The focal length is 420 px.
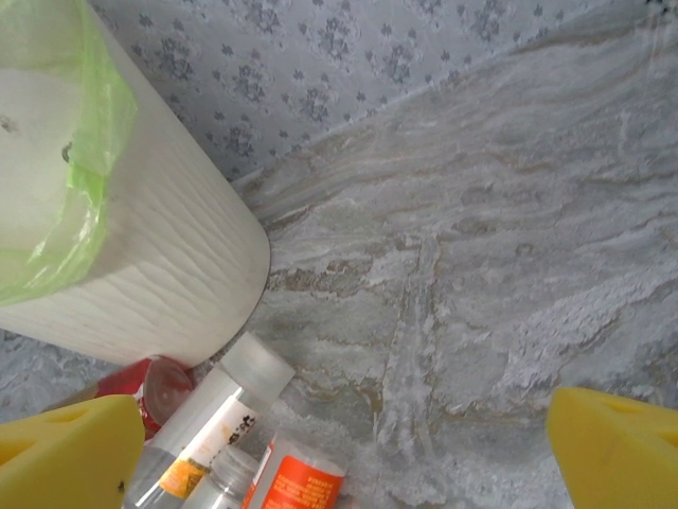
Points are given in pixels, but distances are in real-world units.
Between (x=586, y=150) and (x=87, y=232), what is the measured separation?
407 mm

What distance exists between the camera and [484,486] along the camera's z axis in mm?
271

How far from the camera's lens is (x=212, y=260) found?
35.2cm

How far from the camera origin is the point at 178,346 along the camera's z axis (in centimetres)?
37.6

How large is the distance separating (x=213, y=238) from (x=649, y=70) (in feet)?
1.448

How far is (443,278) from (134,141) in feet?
0.867

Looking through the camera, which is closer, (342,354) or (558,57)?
(342,354)

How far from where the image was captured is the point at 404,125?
500 millimetres

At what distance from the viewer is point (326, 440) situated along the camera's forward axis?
1.086ft

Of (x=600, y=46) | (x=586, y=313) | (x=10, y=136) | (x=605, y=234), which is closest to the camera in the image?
(x=10, y=136)

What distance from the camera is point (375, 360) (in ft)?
1.153

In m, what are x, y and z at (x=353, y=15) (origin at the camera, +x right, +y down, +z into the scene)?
(0.014, -0.270, 0.463)

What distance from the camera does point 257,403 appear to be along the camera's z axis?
339 millimetres

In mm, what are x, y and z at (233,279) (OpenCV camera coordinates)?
(-98, 22, 379)

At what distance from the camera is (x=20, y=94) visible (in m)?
0.212

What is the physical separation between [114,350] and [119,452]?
316mm

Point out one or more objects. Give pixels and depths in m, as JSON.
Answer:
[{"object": "bottles", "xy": [217, 408], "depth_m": 0.328}, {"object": "counter", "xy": [509, 244], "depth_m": 0.359}]

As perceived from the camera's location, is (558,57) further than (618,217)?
Yes
